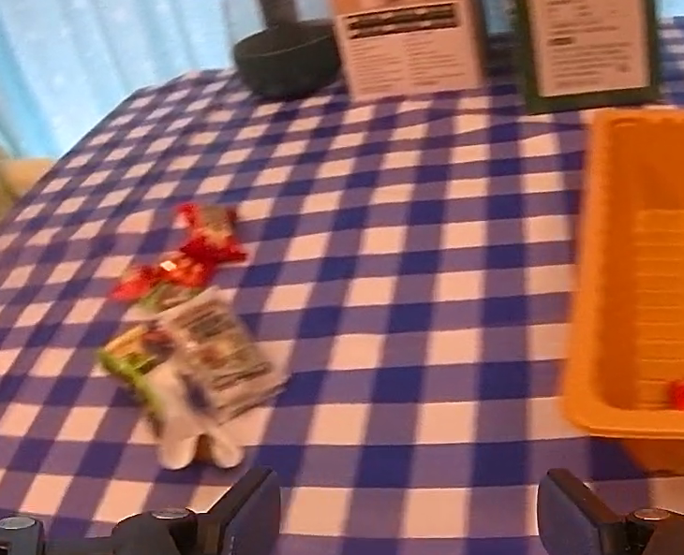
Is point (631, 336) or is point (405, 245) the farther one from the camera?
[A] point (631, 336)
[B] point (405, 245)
[B]
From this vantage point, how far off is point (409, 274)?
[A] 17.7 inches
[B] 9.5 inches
[A]
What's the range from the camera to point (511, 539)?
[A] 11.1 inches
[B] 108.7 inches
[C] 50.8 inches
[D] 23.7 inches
[A]
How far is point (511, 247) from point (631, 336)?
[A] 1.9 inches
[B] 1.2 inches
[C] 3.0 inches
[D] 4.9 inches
[D]
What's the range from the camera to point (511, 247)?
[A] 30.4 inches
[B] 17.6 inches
[B]
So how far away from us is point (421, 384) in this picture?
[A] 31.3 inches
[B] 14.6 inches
[B]
